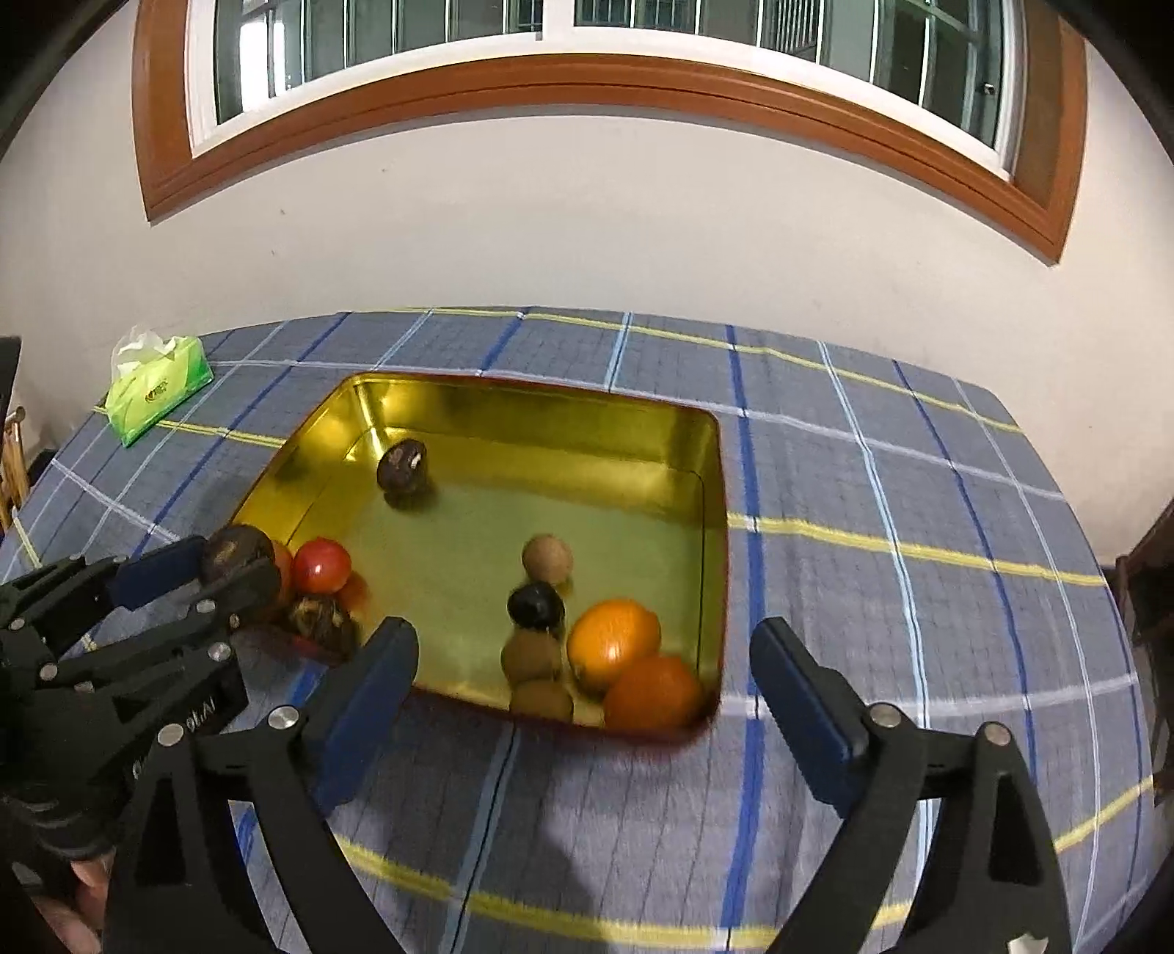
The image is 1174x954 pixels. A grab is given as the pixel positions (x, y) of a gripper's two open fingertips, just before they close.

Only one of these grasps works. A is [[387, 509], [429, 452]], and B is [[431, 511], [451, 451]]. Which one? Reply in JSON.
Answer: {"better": "A", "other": "slips"}

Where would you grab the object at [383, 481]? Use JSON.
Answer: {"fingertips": [[362, 494], [448, 462]]}

